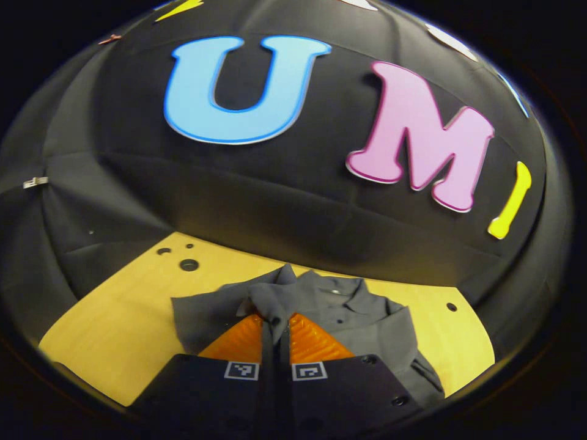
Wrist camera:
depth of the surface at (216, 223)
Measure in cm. The camera is 47.5 cm from the surface at (216, 223).
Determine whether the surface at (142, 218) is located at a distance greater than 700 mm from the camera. No
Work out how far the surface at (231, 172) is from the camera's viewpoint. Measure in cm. It's about 37.9 cm away.
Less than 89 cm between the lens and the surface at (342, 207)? Yes
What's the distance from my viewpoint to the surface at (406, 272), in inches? Roughly 19.6 in from the viewpoint.
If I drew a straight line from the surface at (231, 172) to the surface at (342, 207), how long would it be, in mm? approx 247 mm
